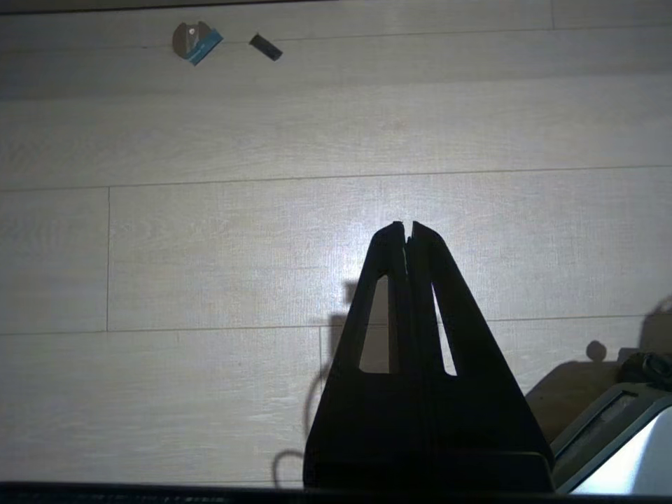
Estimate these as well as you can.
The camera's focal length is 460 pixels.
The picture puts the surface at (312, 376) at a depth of 23.4 in.
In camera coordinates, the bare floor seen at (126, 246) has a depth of 25.1 in.
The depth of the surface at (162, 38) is 26.0 in.
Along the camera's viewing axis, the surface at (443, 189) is 23.7 in out.
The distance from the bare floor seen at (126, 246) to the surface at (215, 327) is 6.6 in.
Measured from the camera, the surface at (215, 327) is 24.1 in away.
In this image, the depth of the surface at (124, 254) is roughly 25.0 in.
